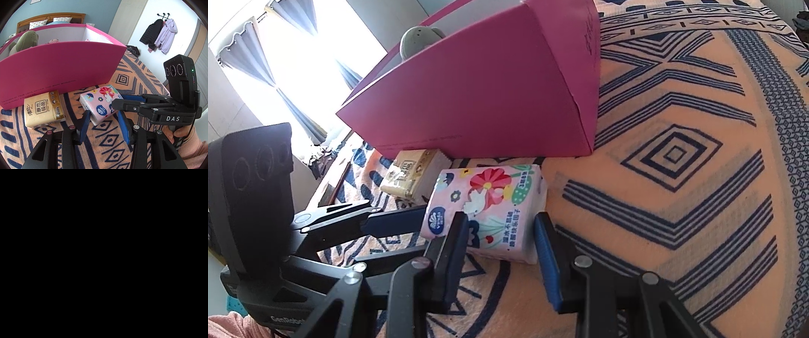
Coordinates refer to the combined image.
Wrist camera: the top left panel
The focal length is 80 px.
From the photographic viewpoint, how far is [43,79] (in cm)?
9.6

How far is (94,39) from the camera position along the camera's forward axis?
217mm

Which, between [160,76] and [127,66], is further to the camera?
[160,76]

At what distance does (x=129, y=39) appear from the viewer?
1470mm

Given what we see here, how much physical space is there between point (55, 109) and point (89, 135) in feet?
0.227

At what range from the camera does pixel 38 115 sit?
0.285ft

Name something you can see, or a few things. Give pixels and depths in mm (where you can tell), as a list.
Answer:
- yellow tissue pack (42, 110): 94 mm
- pink floral tissue pack (100, 102): 128 mm
- green plush toy (26, 40)
- big pink box (58, 68): 101 mm

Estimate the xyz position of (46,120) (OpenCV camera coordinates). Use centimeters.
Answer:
(-8.6, 4.3, 9.0)

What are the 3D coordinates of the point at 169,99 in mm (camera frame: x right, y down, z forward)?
(131, 16, 123)

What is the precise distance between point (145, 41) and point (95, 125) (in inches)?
64.32

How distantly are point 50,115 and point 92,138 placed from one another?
3.01 inches

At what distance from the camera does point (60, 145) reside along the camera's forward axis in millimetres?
90

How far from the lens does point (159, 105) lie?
0.093 meters

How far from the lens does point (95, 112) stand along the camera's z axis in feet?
0.378

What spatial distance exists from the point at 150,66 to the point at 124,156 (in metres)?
1.564

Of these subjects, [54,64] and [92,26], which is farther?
[92,26]

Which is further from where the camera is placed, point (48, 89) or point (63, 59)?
point (48, 89)

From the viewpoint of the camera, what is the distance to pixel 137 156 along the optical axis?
0.136 feet
